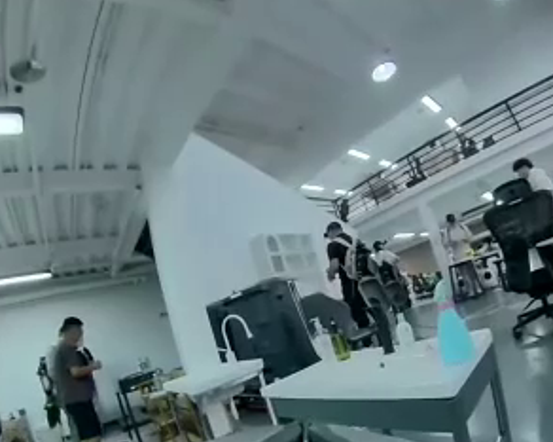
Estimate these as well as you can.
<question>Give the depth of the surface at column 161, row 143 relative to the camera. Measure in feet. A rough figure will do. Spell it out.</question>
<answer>eight feet</answer>
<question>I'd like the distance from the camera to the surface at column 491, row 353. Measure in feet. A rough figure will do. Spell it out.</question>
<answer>two feet</answer>
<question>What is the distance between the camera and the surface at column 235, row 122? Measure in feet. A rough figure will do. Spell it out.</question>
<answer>twenty-three feet</answer>
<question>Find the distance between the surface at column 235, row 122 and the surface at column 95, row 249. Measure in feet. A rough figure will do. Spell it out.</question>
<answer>fifteen feet</answer>
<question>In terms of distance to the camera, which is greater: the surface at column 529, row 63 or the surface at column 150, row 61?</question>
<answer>the surface at column 529, row 63</answer>
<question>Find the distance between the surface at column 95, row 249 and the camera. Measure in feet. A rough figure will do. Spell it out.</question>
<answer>thirteen feet</answer>
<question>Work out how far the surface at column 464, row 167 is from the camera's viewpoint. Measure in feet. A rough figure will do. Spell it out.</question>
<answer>seventeen feet</answer>
